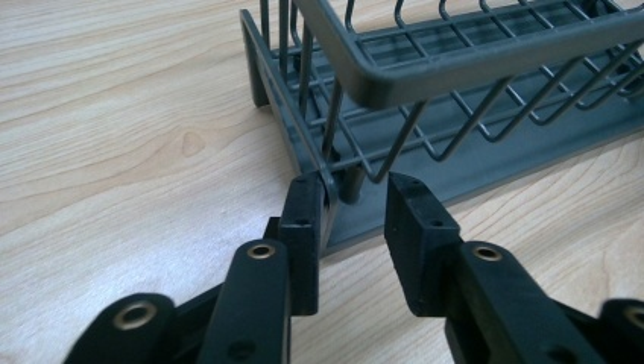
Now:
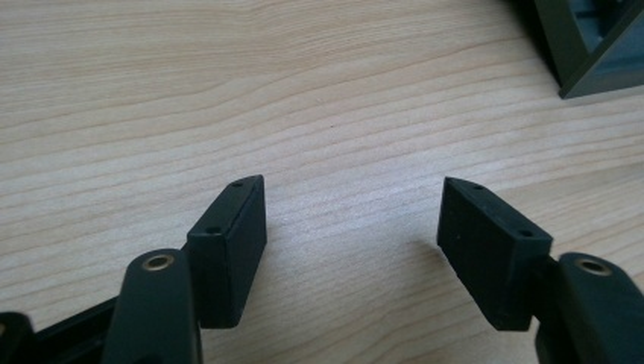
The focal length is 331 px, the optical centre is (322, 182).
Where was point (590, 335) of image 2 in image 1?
on the gripper
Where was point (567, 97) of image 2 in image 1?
out of view
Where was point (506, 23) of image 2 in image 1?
out of view
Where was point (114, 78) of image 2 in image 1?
out of view
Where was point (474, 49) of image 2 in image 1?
out of view
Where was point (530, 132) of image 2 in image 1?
out of view
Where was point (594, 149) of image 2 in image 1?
out of view
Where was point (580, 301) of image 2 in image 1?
on the gripper
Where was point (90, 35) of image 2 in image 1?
out of view
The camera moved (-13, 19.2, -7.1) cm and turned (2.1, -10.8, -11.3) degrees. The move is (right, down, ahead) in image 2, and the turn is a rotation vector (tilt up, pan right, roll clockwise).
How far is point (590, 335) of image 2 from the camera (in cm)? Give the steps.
Same point in image 1: it moves with the camera, so can't triangulate
Estimated depth ≈ 4.7 cm
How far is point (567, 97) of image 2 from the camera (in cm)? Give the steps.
Same point in image 1: out of view, so can't triangulate
Estimated depth ≈ 14.7 cm
